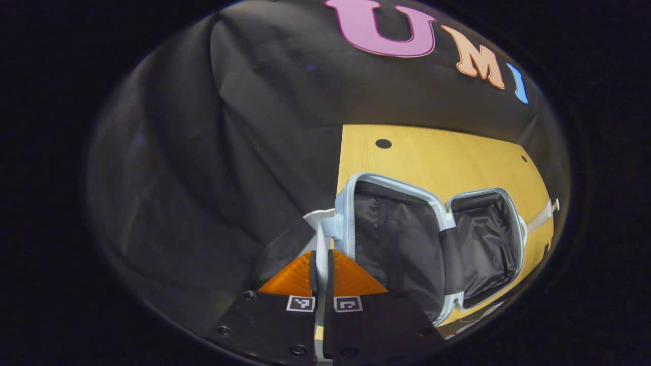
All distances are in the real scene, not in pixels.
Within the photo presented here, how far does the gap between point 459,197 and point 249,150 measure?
660 millimetres

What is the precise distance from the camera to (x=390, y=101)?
1.471 ft

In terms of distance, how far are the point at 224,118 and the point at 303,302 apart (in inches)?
22.60

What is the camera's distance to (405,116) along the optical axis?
0.49 meters

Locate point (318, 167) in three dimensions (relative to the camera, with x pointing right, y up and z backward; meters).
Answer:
(-0.032, 0.103, -0.761)

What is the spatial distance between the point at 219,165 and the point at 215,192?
0.10 m

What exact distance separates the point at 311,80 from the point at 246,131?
306mm

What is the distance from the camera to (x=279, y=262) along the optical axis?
31.51 inches

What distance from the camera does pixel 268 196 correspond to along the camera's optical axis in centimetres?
67.4

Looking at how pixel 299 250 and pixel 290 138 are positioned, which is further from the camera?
pixel 299 250

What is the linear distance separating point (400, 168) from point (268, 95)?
0.49 m

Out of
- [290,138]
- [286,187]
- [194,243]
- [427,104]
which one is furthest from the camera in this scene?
[286,187]

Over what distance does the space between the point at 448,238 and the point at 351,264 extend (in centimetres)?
22.4

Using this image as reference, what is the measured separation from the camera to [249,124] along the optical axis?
1.647ft

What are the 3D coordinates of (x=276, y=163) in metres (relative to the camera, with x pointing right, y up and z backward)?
(-0.208, 0.114, -0.671)

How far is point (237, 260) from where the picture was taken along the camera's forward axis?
521 millimetres

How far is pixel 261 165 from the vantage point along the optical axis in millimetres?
616

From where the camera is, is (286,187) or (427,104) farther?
(286,187)

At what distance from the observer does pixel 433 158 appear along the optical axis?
0.43 meters

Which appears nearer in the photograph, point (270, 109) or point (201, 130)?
point (201, 130)

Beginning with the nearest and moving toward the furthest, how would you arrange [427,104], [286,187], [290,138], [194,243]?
1. [194,243]
2. [427,104]
3. [290,138]
4. [286,187]

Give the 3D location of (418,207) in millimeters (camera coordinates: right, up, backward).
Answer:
(177, -45, -273)

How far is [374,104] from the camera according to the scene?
47.5 cm
